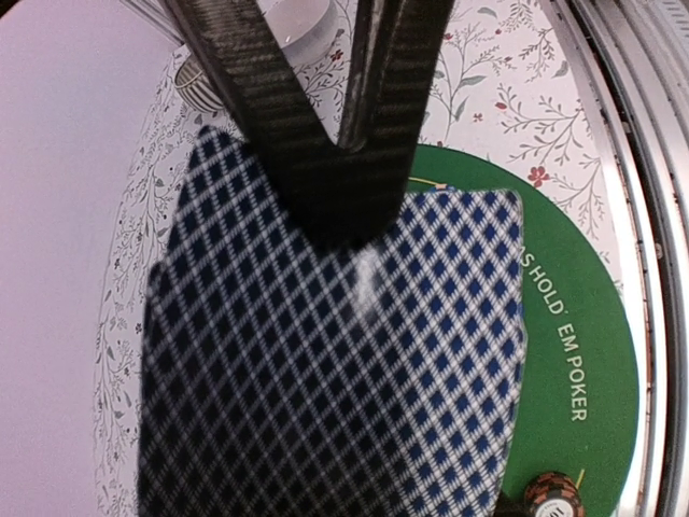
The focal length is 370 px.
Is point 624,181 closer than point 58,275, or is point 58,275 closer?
point 624,181

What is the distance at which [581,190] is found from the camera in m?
0.246

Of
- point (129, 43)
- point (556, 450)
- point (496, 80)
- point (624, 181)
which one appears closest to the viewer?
point (556, 450)

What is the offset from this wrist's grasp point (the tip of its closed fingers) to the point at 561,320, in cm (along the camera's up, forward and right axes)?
(0.4, 13.7, 15.8)

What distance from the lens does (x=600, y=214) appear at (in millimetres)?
235

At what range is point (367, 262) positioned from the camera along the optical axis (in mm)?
61

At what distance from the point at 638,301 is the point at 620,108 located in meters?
0.173

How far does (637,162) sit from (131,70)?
2.730 feet

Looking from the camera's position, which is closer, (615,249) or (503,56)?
(615,249)

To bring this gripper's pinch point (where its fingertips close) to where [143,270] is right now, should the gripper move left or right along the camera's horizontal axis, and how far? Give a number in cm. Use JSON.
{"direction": "left", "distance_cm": 29.2}

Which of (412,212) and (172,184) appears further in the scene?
(172,184)

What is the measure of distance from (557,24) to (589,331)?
0.307 m

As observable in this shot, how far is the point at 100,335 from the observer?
1.685 ft

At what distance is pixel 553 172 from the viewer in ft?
0.855

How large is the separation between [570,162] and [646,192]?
0.071 m

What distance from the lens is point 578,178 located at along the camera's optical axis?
249 millimetres

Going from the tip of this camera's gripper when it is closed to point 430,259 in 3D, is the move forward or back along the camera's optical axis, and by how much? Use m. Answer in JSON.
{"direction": "back", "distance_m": 0.031}

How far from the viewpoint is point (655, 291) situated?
0.202 meters

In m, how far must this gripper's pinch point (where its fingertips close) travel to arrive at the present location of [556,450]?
0.209

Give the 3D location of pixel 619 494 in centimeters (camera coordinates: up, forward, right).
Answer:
(-17.3, 17.1, 19.9)

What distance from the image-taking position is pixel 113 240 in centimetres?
56.4

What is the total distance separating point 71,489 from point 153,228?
469 mm

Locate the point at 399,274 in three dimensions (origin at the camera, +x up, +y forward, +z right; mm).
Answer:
(-3, 61, 10)

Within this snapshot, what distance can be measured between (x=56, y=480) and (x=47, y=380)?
0.172 m

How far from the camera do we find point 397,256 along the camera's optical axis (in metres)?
0.062

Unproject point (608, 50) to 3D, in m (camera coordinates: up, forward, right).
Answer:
(0.199, 0.253, 0.259)

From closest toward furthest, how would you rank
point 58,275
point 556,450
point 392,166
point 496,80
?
point 392,166
point 556,450
point 496,80
point 58,275
